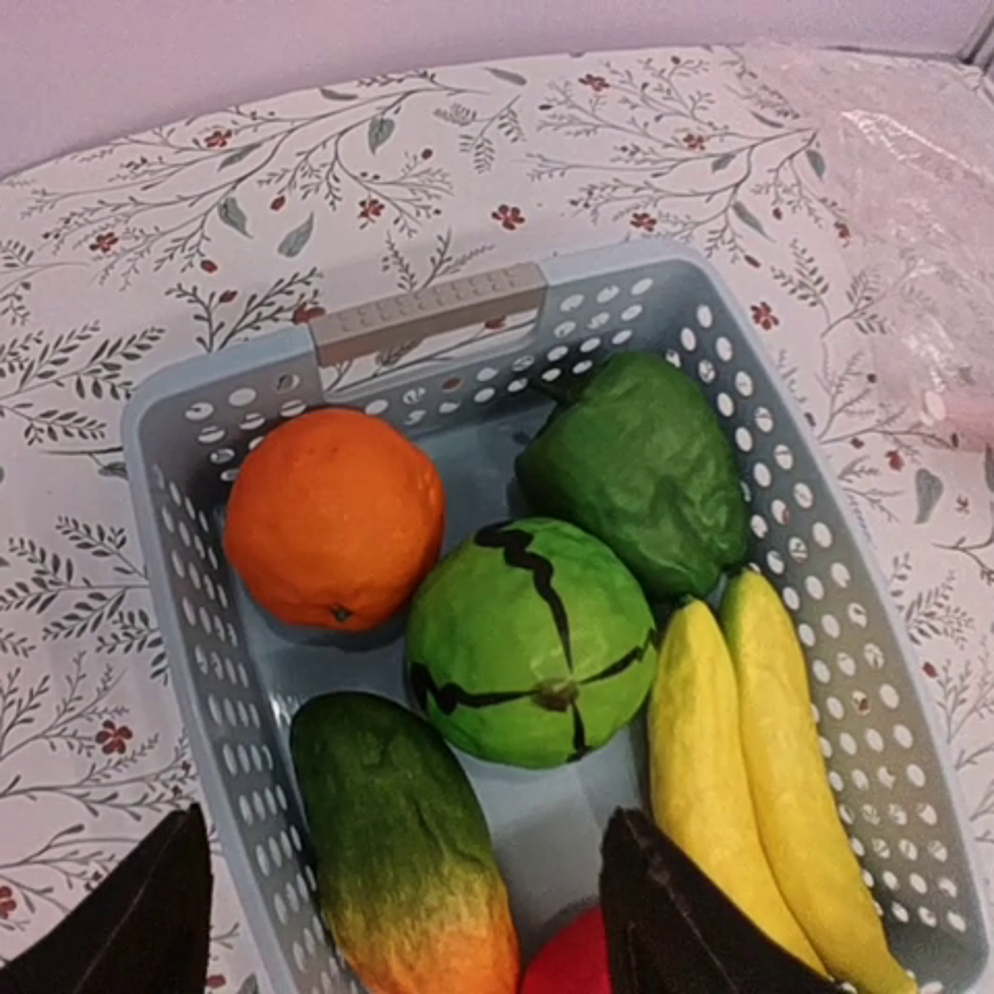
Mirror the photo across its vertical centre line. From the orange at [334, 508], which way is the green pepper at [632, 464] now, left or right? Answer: left
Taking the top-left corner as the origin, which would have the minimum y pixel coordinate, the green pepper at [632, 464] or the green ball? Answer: the green pepper
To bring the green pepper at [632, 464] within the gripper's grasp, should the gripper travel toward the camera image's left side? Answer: no
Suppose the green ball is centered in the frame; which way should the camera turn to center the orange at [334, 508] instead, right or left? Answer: left
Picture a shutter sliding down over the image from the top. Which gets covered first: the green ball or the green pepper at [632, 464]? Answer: the green pepper
